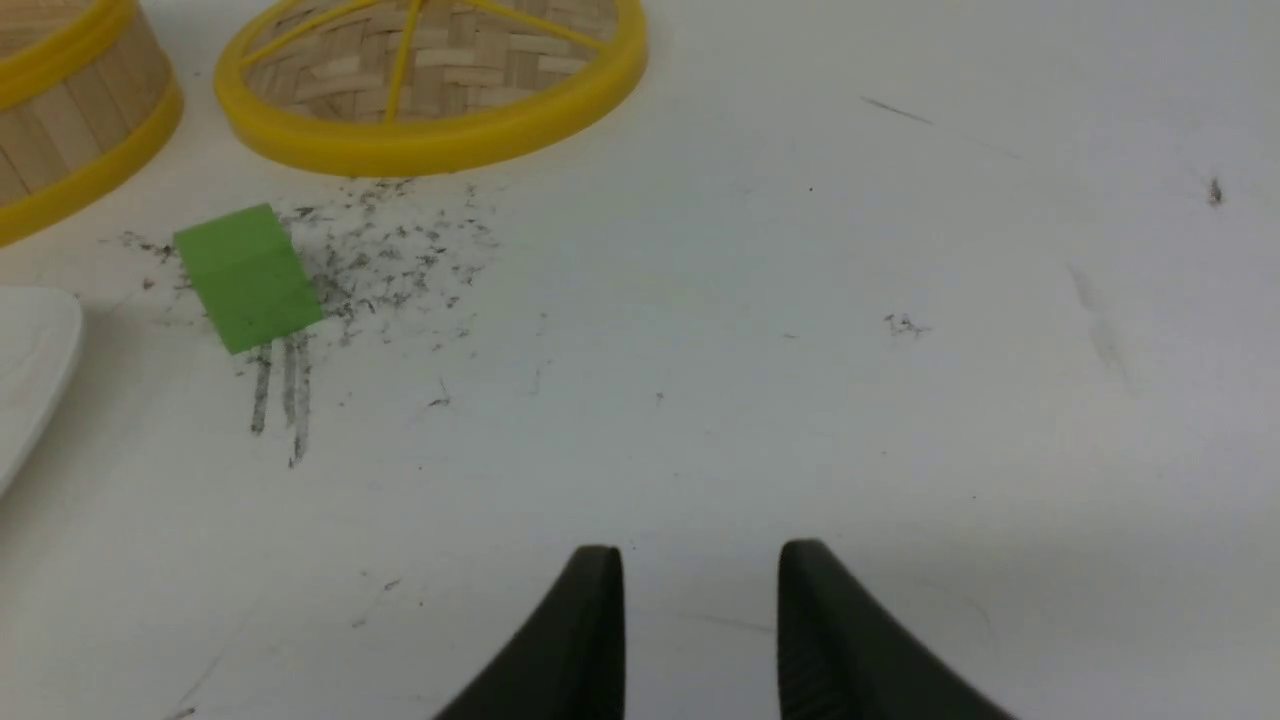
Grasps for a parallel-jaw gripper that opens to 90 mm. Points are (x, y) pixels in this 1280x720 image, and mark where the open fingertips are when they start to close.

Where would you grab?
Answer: [[181, 326], [333, 268]]

